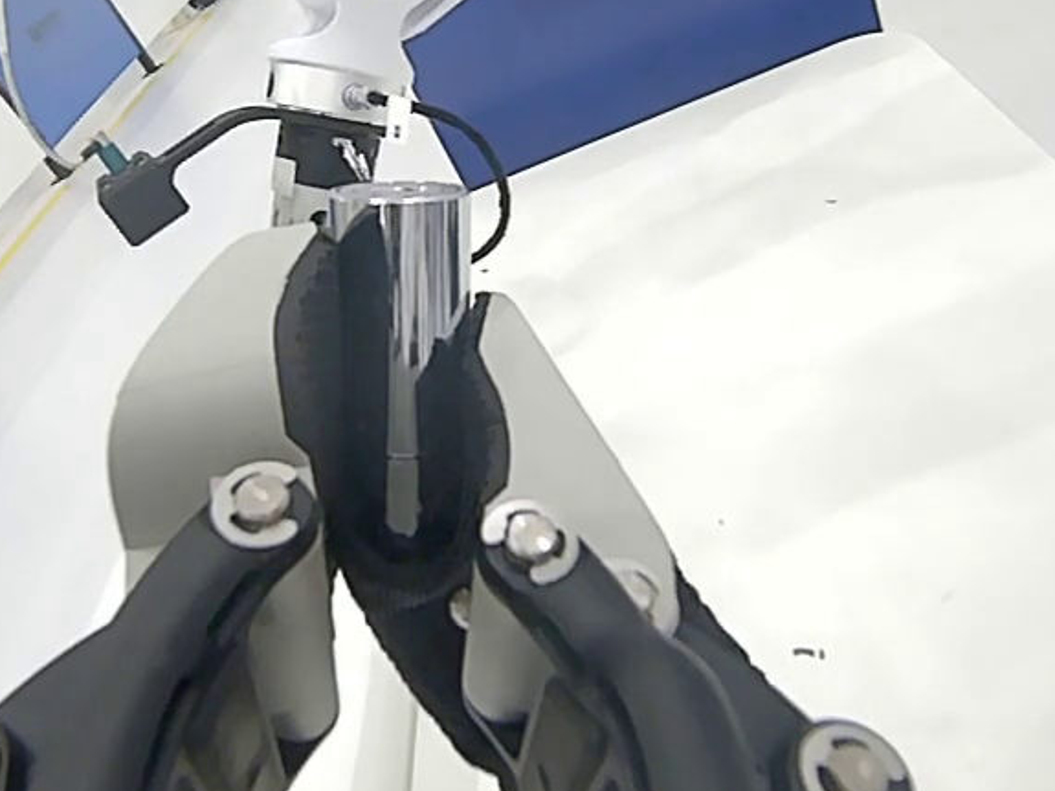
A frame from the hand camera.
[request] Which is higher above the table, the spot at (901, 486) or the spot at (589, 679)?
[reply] spot at (589, 679)
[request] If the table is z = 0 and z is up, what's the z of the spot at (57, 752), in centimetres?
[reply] 29.1
